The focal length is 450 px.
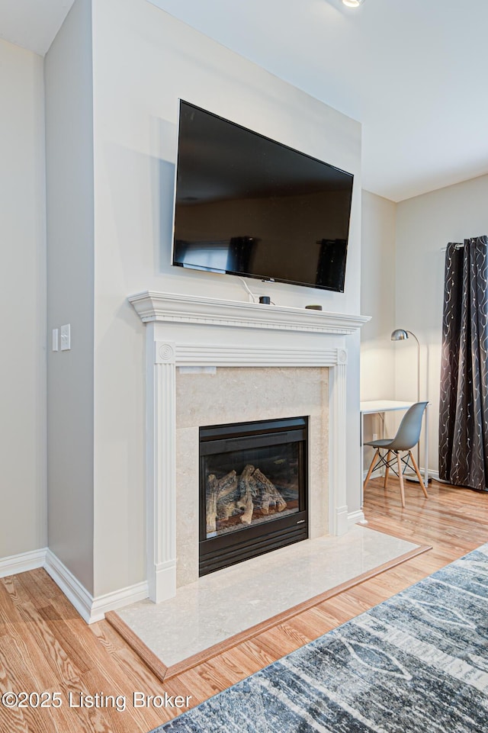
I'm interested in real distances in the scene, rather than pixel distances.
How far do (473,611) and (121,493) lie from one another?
1646mm

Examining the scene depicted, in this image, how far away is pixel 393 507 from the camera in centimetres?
346

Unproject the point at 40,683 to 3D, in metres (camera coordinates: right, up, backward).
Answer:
(-0.70, -1.08, -1.55)

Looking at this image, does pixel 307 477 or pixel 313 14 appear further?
pixel 307 477

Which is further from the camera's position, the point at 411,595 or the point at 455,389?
the point at 455,389

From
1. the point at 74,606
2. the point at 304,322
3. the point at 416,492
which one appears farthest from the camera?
the point at 416,492

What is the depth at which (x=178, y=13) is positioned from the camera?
7.18ft

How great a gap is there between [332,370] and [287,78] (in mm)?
1755

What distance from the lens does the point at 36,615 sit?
1979 millimetres

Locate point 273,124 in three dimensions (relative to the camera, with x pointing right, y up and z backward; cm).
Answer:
(17, 141, -264)

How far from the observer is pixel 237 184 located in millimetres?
2305

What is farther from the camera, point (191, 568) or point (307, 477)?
point (307, 477)

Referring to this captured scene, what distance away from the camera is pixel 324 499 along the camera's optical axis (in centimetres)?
284

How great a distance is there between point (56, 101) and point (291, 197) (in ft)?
4.31

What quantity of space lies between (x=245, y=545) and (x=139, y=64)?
7.99 ft

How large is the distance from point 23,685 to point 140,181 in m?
2.03

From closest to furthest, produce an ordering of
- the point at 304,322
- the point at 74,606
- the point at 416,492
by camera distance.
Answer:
1. the point at 74,606
2. the point at 304,322
3. the point at 416,492

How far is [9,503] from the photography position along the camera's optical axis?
2410 mm

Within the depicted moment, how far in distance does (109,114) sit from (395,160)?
2583 mm

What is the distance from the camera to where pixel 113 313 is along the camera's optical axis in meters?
2.00

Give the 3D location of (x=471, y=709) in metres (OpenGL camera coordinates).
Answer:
(0.72, -1.08, -1.43)

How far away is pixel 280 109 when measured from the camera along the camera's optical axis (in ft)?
8.79

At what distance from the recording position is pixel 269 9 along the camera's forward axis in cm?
218
